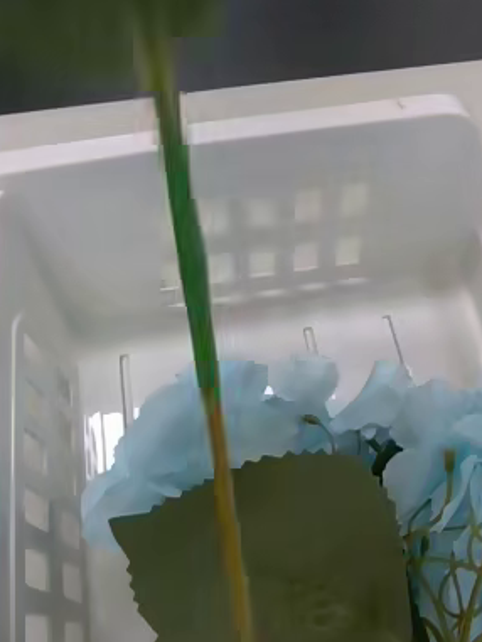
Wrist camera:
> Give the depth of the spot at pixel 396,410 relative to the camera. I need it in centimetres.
Close to 26.3 centimetres.
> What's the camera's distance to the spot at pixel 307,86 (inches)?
The camera is 20.0 inches from the spot at pixel 307,86.
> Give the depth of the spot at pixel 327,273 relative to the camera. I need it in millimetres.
Close to 392 millimetres.
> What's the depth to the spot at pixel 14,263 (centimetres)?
About 31.5 centimetres from the camera.
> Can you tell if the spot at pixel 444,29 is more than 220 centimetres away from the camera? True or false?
False
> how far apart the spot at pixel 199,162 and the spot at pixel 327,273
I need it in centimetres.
Somewhere around 11.3 centimetres.
